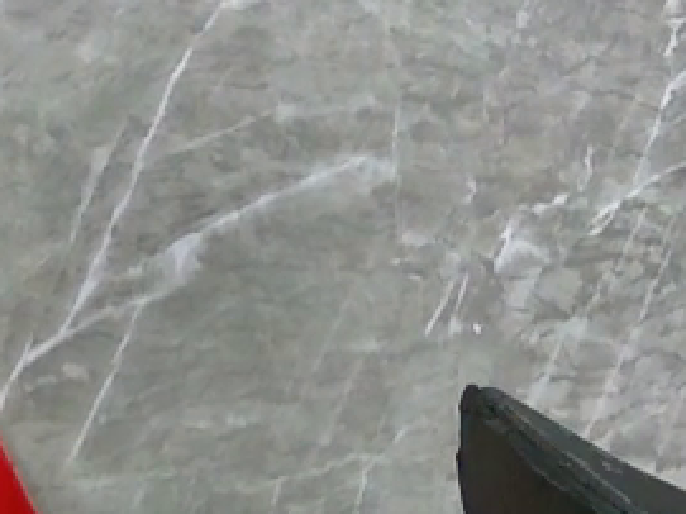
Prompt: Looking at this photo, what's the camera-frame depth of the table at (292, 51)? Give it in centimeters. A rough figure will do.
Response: ~37 cm

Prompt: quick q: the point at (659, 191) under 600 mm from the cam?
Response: Yes

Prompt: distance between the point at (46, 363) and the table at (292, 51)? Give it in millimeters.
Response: ~146 mm

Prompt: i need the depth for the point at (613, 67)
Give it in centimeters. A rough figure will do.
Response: ~44 cm

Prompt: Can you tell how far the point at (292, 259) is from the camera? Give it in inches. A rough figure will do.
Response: ~14 in

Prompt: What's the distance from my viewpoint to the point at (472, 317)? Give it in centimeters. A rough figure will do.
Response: ~39 cm

